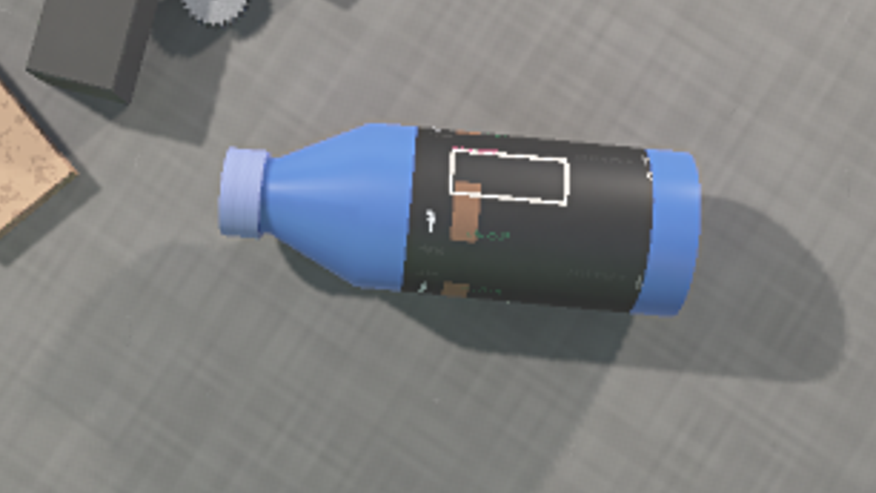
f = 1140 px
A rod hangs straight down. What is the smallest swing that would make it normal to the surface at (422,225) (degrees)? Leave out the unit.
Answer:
14
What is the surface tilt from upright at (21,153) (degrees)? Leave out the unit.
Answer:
90
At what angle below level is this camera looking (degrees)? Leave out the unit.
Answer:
86
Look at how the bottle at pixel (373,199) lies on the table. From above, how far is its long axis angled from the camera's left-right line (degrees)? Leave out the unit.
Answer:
5
